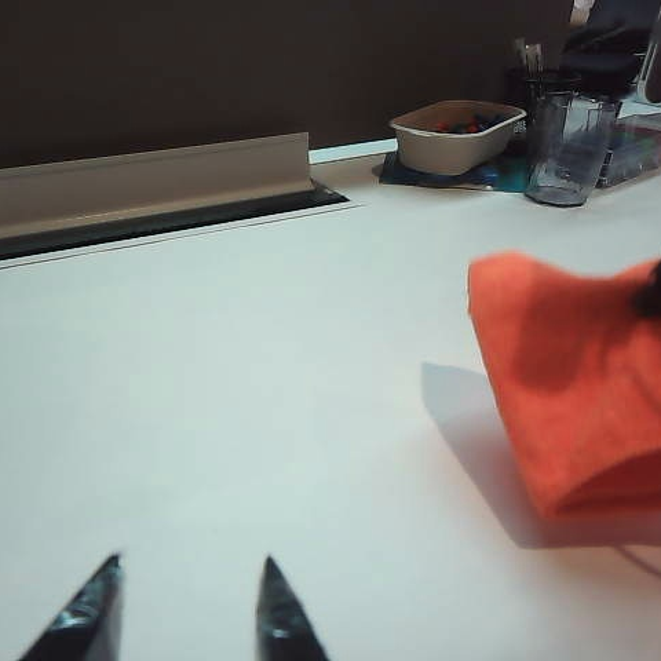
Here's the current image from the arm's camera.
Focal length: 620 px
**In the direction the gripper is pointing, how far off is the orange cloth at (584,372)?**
0.18 m

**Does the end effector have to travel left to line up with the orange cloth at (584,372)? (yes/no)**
No

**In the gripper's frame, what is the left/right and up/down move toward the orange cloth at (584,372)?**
0.16 m right, 0.08 m down

